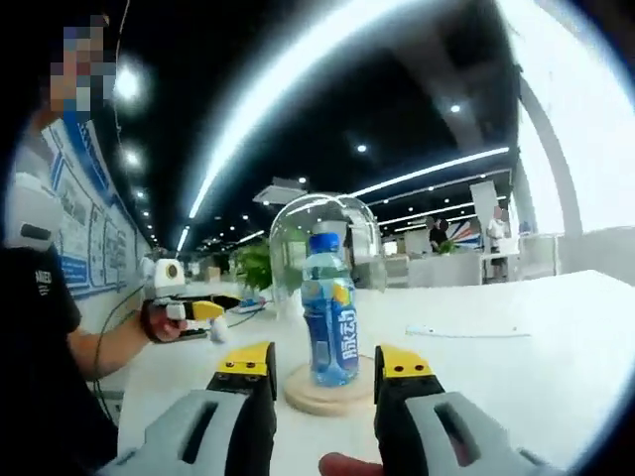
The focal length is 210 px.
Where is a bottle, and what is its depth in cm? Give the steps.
Location: (327, 288)
Opposite edges: (304, 311), (354, 307)
Apparent size = sqrt((354 - 304)^2 + (311 - 307)^2) = 50 px
Real size: about 6.2 cm
Distance = focal length * real size / apparent size = 210 * 6.2 / 50 = 26.0 cm
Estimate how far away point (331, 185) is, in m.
4.250
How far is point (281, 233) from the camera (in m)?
0.268
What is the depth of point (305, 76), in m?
1.728
